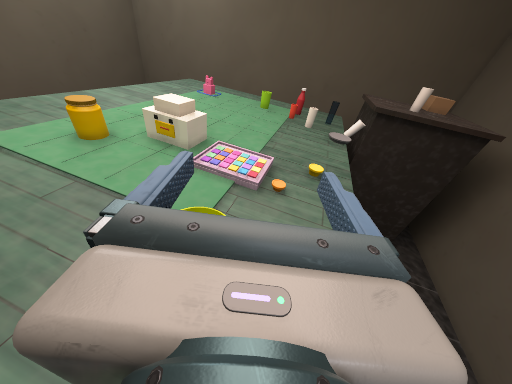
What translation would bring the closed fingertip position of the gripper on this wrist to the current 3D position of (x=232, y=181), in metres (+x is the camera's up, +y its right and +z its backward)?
(0.020, -0.086, -0.505)

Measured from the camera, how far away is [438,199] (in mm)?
1574

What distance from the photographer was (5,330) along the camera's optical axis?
28.5 centimetres

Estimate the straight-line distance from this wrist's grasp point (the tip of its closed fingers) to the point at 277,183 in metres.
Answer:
0.517

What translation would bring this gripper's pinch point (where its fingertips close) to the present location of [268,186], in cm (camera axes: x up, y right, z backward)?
(0.3, 4.5, -53.4)

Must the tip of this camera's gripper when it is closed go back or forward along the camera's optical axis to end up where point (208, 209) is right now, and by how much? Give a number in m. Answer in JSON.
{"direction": "forward", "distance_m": 0.130}

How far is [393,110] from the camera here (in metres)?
1.077

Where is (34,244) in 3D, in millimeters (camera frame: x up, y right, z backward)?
(-111, -467, -393)

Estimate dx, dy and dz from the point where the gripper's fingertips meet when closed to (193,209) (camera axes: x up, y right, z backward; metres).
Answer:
(-0.045, -0.099, -0.127)

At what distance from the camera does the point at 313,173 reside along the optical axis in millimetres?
797

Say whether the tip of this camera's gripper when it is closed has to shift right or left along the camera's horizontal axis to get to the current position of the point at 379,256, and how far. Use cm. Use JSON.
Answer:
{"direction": "right", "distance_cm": 4.6}

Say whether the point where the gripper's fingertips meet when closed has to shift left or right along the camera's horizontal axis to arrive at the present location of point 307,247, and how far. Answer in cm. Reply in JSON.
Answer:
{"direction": "right", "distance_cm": 1.8}

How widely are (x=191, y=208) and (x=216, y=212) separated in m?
0.038

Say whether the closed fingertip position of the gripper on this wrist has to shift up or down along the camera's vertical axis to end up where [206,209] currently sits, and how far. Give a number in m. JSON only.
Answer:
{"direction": "down", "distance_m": 0.045}

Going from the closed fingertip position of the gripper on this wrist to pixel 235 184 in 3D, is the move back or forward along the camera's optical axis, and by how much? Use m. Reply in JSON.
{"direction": "forward", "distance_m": 0.510}

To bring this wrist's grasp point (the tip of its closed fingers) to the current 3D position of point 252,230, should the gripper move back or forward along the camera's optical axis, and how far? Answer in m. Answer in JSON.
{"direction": "back", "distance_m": 0.090}

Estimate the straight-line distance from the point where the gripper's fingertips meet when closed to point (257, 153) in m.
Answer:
0.674

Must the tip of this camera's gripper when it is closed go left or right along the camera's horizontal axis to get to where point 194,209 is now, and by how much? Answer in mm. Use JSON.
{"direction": "left", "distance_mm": 98}
